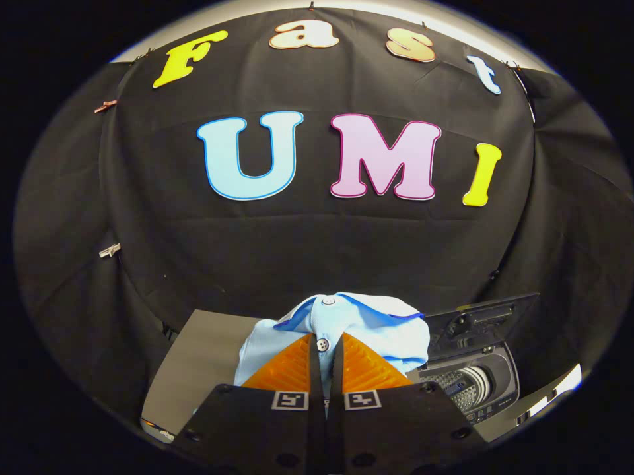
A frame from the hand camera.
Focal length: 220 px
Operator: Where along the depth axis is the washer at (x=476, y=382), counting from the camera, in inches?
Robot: 13.8 inches, roughly.
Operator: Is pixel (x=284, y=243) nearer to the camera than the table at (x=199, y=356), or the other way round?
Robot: The table at (x=199, y=356), by the look of it.
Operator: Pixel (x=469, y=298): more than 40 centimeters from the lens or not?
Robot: Yes
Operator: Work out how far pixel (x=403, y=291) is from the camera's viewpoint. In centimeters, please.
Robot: 85.9 centimeters.
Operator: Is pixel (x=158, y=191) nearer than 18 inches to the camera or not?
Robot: No
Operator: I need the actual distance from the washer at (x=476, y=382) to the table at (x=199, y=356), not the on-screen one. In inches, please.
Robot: They're about 28.3 inches apart.
